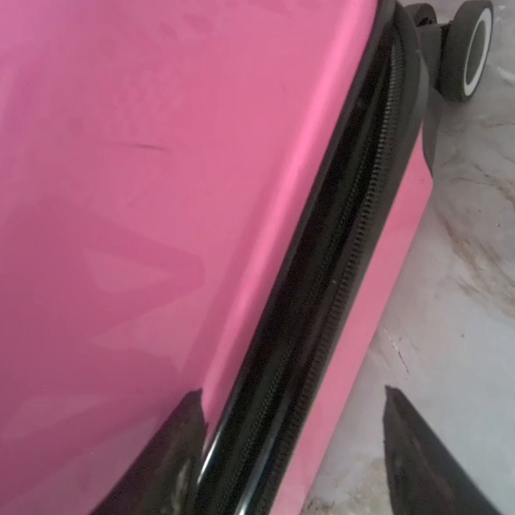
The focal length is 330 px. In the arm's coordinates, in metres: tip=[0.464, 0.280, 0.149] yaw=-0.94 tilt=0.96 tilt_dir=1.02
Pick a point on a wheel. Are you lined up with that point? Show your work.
Wheel: at (467, 43)
Where the gripper would land if lowered vertically: (396, 388)
Gap right in the image ≈ 0.071 m
Gap up in the image ≈ 0.167 m
Image right, in the arm's axes = (cos(yaw), sin(yaw)) = (cos(-0.94), sin(-0.94)) = (0.590, -0.808)
Image up, in the arm's axes = (-sin(yaw), cos(yaw)) = (0.808, 0.590)
Move = gap right * image right + gap up * image up = 0.071 * (0.590, -0.808) + 0.167 * (0.808, 0.590) = (0.177, 0.041) m
New position = tip + move = (0.464, 0.280) + (0.177, 0.041) = (0.641, 0.321) m
Length of the move = sqrt(0.177^2 + 0.041^2) = 0.182 m
Lined up (within 0.02 m)? 0.182 >= 0.02, so no
